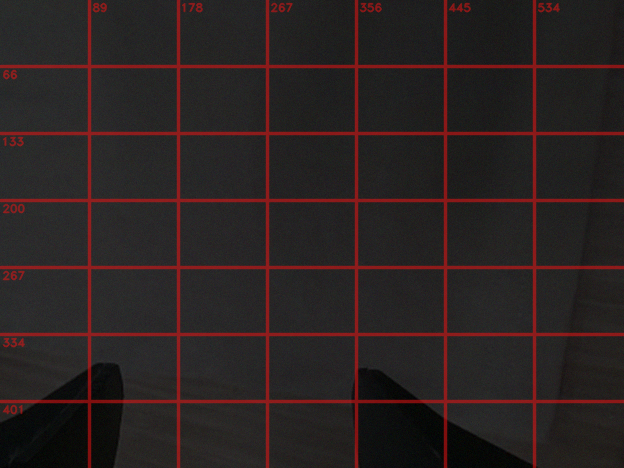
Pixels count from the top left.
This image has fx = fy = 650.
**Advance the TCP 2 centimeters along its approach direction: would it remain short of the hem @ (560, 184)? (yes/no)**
yes

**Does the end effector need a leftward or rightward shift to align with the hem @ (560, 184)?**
Looks like right.

